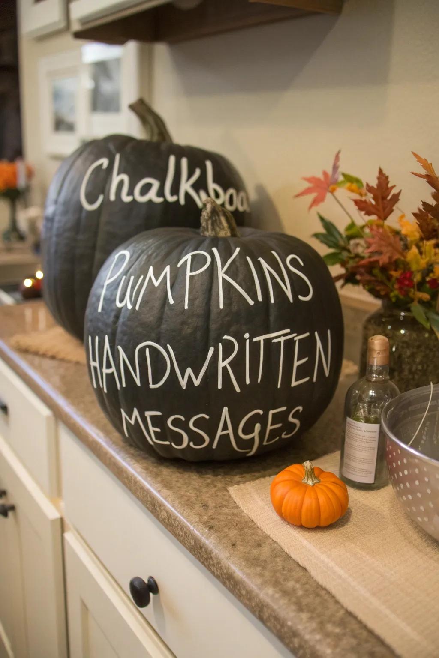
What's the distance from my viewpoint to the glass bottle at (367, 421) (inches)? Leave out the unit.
35.1

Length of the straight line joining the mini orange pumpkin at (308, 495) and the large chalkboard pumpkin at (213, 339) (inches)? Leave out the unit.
7.6

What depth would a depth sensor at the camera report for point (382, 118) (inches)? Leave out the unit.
44.0

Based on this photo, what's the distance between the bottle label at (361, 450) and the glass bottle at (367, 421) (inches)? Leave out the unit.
1.3

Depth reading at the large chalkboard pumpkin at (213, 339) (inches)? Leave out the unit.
34.8

